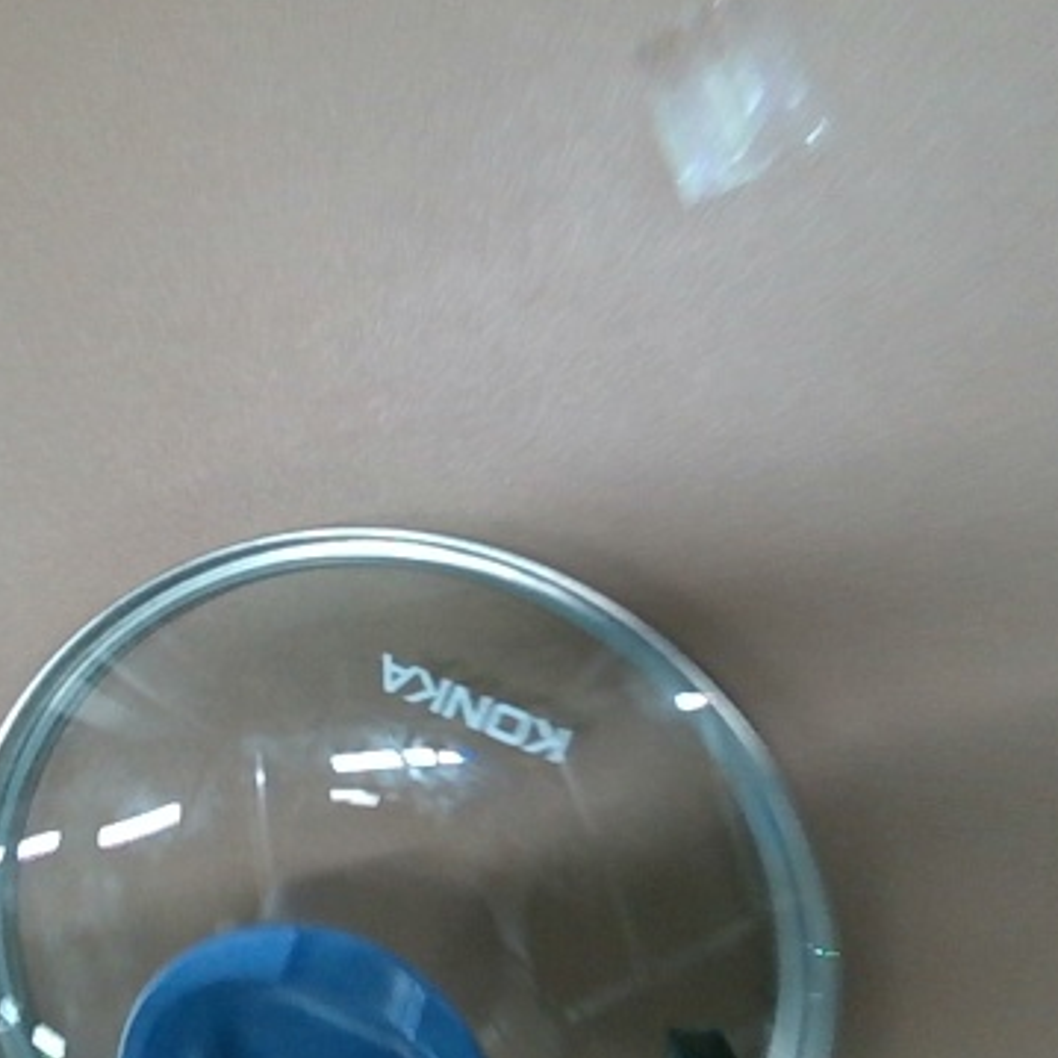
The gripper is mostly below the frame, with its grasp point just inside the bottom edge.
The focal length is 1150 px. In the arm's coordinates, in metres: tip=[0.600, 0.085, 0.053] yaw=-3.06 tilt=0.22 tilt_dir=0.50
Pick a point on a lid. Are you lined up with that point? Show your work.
Lid: pixel (340, 773)
Spot straight below the gripper: (346, 1019)
Gap right in the picture ≈ -0.014 m
Gap up in the picture ≈ 0.021 m
Picture right, in the arm's axes = (cos(yaw), sin(yaw)) = (cos(-3.06), sin(-3.06)) = (-0.997, -0.082)
Picture up, in the arm's axes = (-sin(yaw), cos(yaw)) = (0.082, -0.997)
Move = gap right × picture right + gap up × picture up = -0.014 × (-0.997, -0.082) + 0.021 × (0.082, -0.997) = (0.016, -0.020) m
New position = tip + move = (0.600, 0.085) + (0.016, -0.020) = (0.616, 0.065) m
Length of the move = √(0.016² + (-0.020)²) = 0.026 m
Lined up (within 0.02 m)? 0.026 ≥ 0.02, so no
